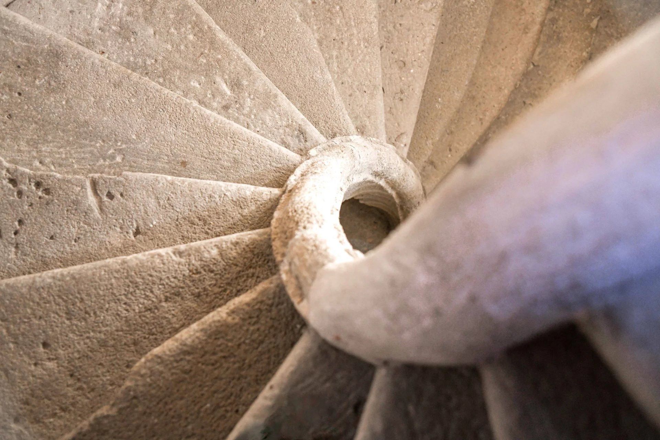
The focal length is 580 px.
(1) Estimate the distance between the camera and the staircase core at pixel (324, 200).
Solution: approximately 46.9 inches
